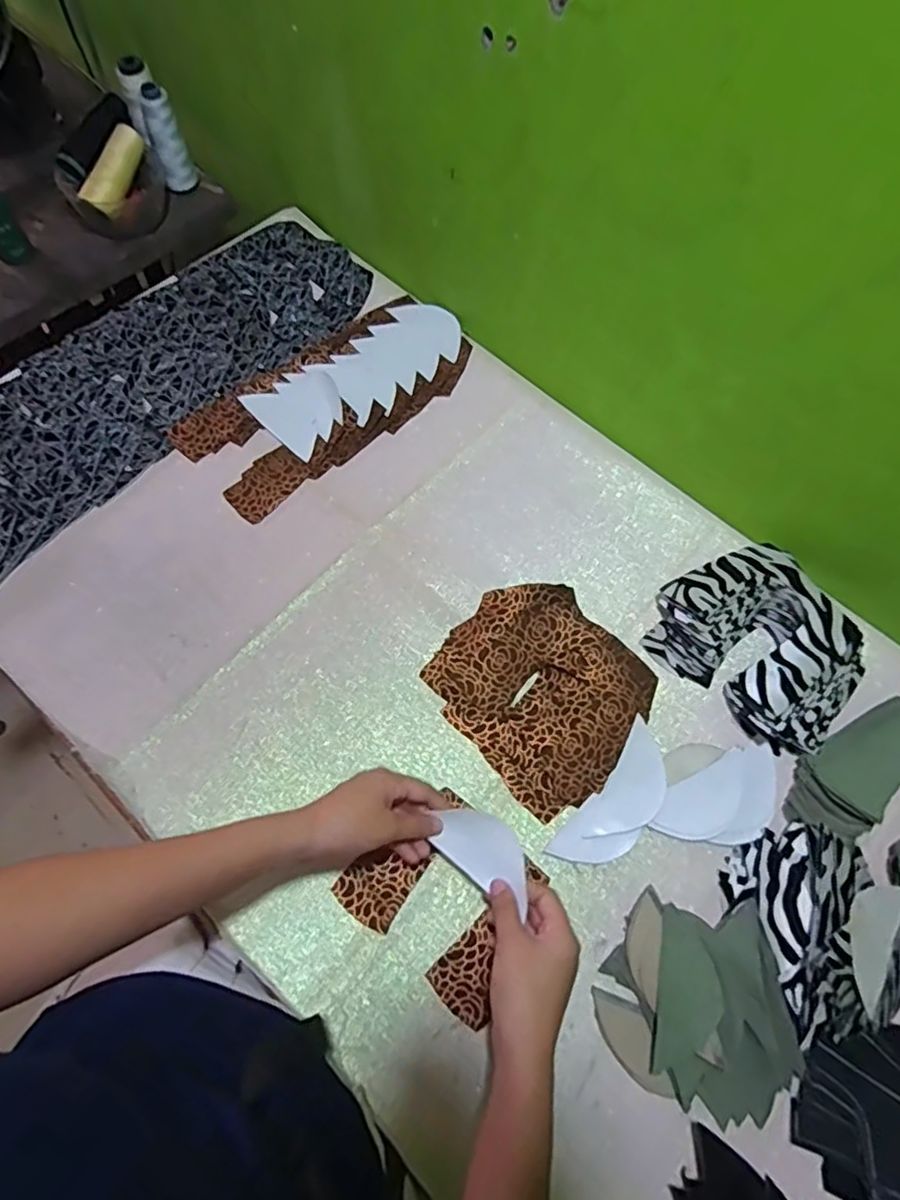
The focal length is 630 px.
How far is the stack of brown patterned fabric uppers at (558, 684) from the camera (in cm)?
57.0
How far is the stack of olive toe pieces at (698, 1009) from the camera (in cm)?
46.8
